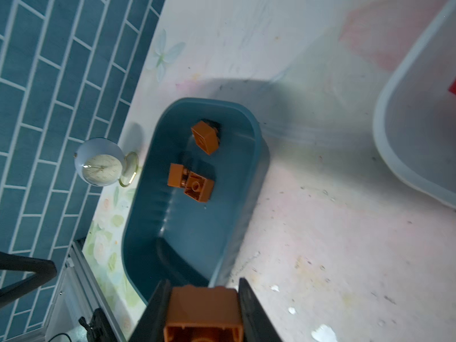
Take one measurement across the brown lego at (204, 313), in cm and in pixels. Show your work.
Real size ~ 2.9 cm
Edges: (167, 313), (240, 313)
Size in the image = 240 - 167 = 73 px
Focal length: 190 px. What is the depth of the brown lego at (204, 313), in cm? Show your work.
Depth = focal length * real size / size in the image = 190 * 2.9 / 73 = 7.5 cm
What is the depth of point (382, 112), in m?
0.128
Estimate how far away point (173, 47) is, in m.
0.385
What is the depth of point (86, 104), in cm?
44.0
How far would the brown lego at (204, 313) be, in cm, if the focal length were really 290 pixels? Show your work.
Depth = focal length * real size / size in the image = 290 * 2.9 / 73 = 11.5 cm
